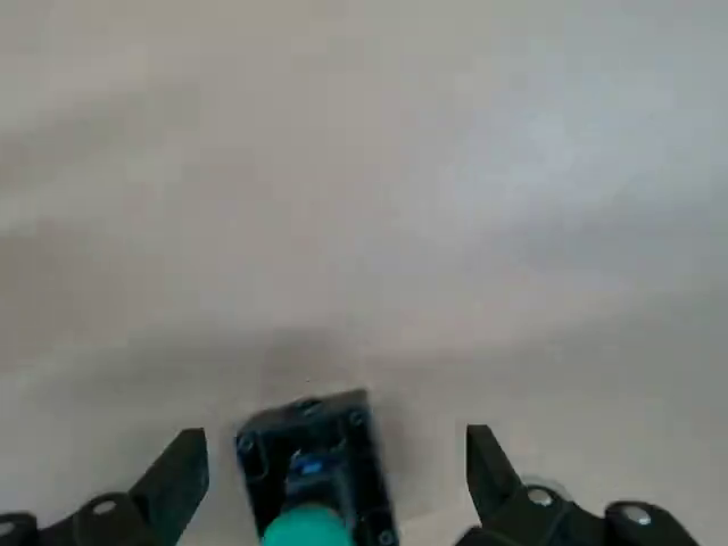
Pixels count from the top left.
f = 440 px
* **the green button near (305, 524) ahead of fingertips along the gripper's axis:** 0.030 m
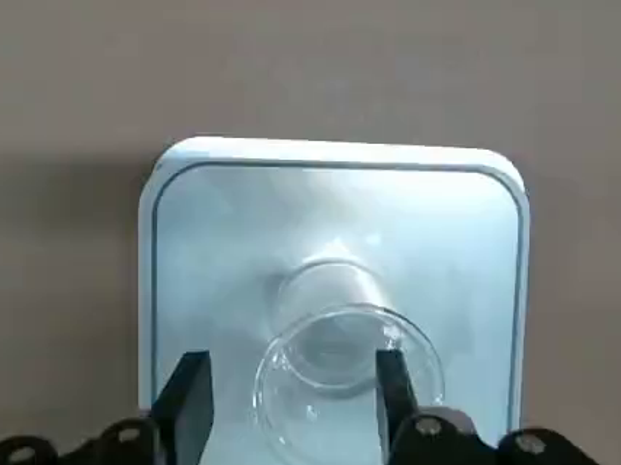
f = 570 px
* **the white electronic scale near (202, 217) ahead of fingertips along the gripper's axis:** 0.048 m
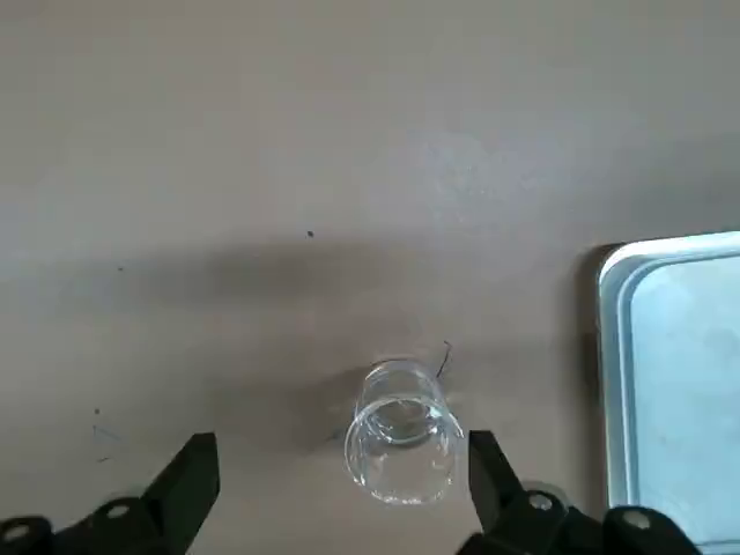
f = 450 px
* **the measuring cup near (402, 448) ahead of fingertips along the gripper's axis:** 0.085 m
